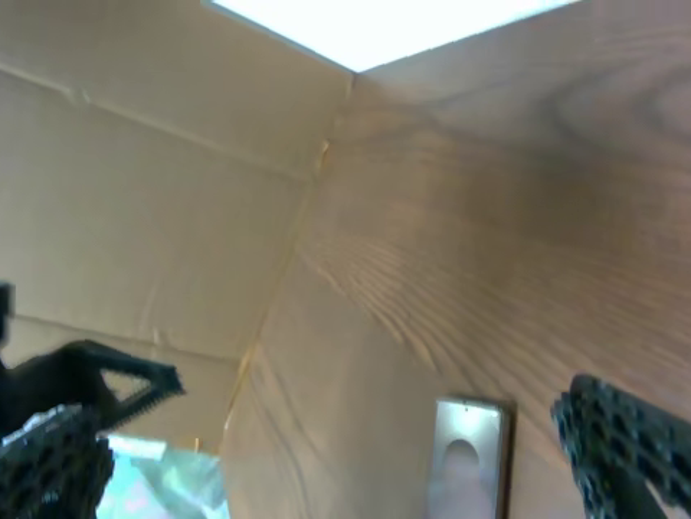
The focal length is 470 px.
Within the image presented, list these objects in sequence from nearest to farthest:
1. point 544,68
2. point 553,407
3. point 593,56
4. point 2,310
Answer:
point 2,310, point 553,407, point 593,56, point 544,68

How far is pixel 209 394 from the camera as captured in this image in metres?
0.93

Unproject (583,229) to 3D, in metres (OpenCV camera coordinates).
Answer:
(0.171, -0.021, 0.348)

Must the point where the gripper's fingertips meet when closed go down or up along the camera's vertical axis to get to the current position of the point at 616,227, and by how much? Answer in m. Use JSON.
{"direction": "up", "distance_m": 0.056}

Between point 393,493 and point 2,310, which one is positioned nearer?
point 2,310

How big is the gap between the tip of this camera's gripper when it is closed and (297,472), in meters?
0.58

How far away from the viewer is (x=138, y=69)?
0.74 m

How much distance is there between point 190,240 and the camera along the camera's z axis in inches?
33.17

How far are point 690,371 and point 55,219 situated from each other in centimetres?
84.4

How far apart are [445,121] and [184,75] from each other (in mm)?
467

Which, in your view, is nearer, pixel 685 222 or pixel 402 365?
pixel 685 222

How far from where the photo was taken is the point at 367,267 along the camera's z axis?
2.004 feet

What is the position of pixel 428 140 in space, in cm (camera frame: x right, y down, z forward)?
(9.8, -14.3, 56.9)

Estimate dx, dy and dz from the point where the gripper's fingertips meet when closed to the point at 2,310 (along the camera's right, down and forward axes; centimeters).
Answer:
(-19.2, -0.5, 16.1)

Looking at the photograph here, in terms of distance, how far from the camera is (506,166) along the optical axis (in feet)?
1.44

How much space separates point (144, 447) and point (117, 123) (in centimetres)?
63.0

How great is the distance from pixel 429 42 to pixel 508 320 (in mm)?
409

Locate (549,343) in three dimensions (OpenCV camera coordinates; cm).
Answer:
(14.5, 6.0, 34.5)

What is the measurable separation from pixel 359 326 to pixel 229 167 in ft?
1.38

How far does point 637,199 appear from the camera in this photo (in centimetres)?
32.0

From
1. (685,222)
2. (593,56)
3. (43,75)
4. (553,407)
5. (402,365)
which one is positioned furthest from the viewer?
(43,75)

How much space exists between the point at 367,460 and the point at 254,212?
1.718ft

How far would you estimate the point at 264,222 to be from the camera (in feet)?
2.90

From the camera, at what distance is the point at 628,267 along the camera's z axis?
0.31m

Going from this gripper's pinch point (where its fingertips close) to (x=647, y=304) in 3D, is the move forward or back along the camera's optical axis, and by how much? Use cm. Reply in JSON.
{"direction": "forward", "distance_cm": 20.0}

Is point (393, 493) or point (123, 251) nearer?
point (393, 493)

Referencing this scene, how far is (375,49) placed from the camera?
714 millimetres
